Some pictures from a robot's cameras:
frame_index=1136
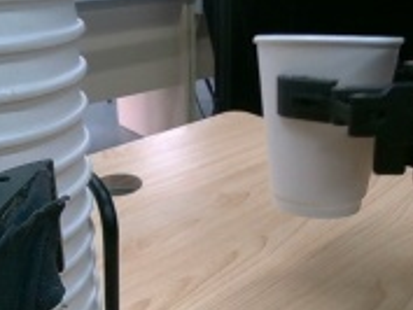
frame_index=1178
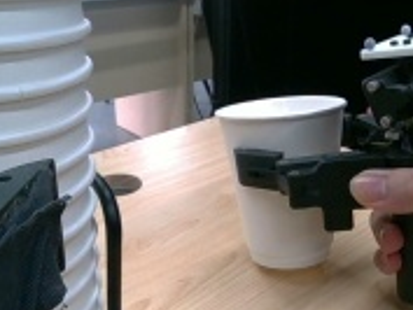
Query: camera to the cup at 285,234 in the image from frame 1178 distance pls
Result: 13.4 in
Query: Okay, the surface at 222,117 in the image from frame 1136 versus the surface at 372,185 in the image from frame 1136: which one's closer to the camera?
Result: The surface at 372,185 in the image from frame 1136
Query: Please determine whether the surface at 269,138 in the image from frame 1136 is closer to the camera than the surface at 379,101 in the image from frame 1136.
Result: No
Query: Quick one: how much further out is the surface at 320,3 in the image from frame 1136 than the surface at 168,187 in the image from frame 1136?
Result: 37.8 in
